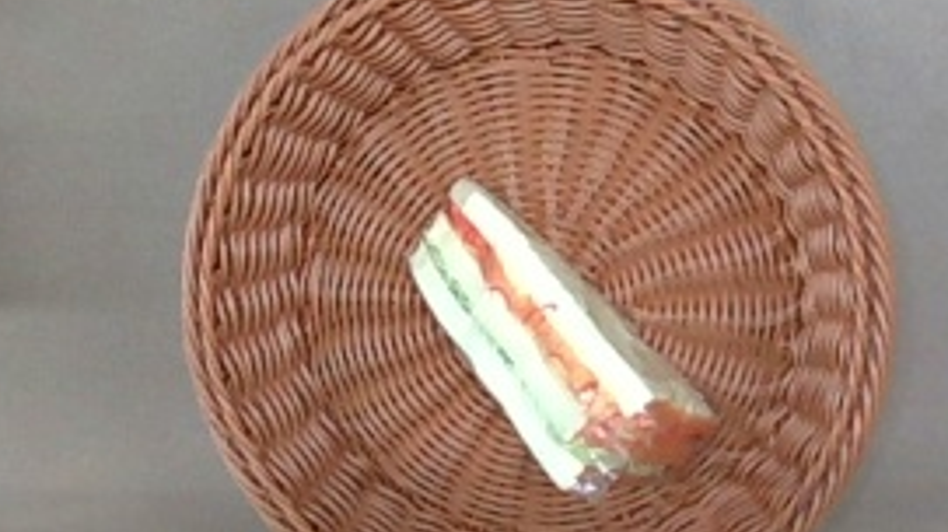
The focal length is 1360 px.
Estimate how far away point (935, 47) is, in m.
0.58
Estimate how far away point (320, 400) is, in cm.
60.8
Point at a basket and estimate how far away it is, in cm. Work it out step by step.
Pixel: (620, 99)
Edges: (187, 295), (890, 295)
Size in pixels = 890 - 187 = 703 px
Physical size ~ 28.9 cm
Distance from the camera = focal length * physical size / size in pixels = 1360 * 28.9 / 703 = 55.9 cm
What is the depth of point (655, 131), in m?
0.58
